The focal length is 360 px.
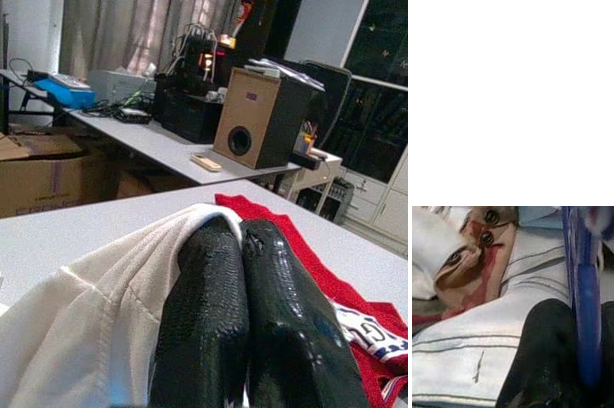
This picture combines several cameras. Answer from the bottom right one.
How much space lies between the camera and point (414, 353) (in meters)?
0.220

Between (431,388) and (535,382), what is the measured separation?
137mm

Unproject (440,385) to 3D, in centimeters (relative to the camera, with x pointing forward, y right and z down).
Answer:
(18.8, -3.5, 3.9)

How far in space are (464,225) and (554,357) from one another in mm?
241

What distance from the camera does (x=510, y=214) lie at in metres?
0.272

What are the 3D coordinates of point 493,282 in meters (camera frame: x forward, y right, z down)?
(0.256, -0.013, -0.018)

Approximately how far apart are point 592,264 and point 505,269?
0.192 meters

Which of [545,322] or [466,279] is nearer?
[545,322]

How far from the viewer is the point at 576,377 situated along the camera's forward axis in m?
0.067

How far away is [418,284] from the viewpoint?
0.268 metres

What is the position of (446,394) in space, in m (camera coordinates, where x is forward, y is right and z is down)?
(0.182, -0.032, 0.043)

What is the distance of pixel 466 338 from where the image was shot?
0.199m

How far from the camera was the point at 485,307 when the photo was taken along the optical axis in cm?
21.2

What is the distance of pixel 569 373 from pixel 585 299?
1.4 cm

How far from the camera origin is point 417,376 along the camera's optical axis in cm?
20.2

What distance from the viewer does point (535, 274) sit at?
0.238 meters

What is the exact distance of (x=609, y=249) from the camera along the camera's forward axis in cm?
24.5

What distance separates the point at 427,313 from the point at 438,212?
0.317 ft

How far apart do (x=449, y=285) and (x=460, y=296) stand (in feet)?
0.037
